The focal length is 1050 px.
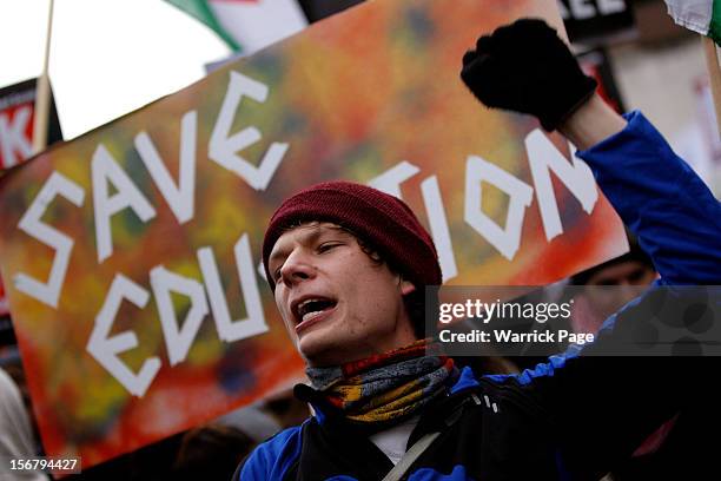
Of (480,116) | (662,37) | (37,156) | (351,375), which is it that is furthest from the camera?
(662,37)

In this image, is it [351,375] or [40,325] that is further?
[40,325]

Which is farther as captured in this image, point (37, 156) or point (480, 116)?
point (37, 156)

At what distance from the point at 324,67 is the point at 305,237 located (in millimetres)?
1134

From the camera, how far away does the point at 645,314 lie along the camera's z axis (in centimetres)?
175

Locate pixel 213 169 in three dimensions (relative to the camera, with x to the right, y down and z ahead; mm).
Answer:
(-437, -212, 3135)

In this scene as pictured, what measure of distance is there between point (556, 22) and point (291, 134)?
848 millimetres

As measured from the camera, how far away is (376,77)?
2.98m

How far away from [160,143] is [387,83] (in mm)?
735

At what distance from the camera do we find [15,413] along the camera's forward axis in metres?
3.33

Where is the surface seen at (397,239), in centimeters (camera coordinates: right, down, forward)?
(7, 0, 204)

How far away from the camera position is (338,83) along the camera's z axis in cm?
302

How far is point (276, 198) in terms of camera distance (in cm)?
304

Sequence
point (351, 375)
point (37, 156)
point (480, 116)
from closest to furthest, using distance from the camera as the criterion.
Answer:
point (351, 375)
point (480, 116)
point (37, 156)

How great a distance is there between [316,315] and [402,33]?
49.4 inches

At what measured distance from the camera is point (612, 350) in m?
1.75

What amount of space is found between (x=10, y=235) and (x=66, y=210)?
0.77 ft

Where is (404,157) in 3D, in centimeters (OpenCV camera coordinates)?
(12, -23, 290)

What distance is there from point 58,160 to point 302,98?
84cm

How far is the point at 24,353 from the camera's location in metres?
3.27

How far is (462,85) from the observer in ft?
9.38

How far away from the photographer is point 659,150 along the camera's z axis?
1655 millimetres

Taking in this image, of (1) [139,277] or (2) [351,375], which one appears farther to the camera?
(1) [139,277]
